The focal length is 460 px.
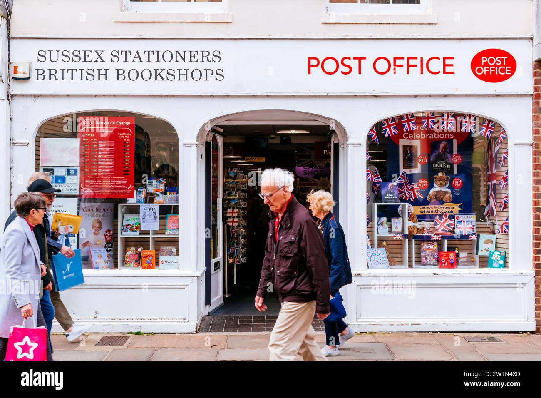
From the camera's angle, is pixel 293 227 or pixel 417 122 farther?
pixel 417 122

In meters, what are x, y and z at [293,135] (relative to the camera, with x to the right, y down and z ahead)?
(0.44, -1.23, 8.83)

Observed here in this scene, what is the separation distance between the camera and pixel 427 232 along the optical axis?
6633mm

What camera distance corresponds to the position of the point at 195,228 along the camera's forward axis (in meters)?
6.22

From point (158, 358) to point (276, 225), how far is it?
2343mm

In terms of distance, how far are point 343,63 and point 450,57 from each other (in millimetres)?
1431

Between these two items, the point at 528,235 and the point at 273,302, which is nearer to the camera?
the point at 528,235

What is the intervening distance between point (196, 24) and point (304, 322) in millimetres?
4302

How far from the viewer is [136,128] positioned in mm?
6305

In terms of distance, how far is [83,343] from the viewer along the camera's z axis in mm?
5617

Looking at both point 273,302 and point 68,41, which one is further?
point 273,302

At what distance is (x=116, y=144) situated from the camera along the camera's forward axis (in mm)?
6277

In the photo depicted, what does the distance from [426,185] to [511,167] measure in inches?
44.0

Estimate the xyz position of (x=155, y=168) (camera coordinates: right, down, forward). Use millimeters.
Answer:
(-1614, -425, 6430)

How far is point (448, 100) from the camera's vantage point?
20.3 feet

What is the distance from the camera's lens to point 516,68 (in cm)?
614

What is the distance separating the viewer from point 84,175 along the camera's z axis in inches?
246

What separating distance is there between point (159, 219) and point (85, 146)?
1401 mm

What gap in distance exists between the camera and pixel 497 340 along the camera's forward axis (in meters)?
5.81

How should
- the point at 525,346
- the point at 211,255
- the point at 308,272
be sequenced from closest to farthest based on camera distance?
the point at 308,272
the point at 525,346
the point at 211,255

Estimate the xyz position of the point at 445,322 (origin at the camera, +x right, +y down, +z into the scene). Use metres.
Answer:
(2.33, 1.64, 6.10)

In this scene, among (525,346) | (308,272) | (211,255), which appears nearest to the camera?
(308,272)

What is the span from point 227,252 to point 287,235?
4359 millimetres
